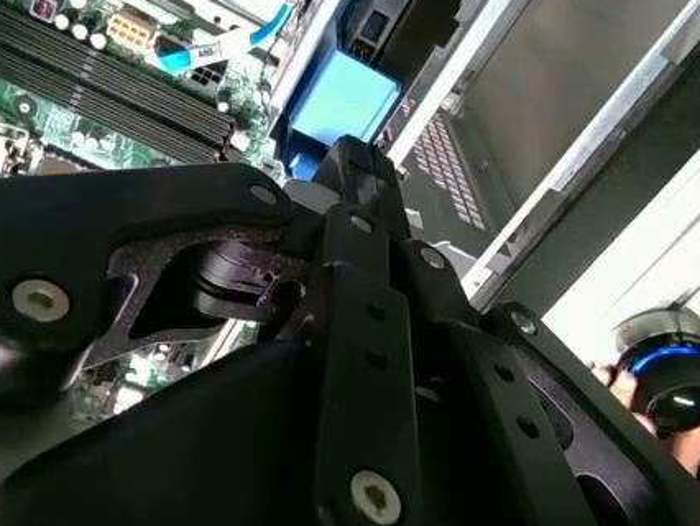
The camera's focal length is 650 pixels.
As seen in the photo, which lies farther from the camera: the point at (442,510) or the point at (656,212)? I think the point at (656,212).
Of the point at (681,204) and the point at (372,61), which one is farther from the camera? The point at (681,204) is the farther one.
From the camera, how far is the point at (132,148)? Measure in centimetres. Close to 34.0 cm.
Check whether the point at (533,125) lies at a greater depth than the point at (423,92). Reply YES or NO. YES
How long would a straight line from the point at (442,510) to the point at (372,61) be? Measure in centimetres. Roughly 13.4 cm.
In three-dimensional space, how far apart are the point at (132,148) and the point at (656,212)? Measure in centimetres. That's roughly 30.9 cm.
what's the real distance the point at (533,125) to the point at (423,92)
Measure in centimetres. They're about 9.0 cm apart.
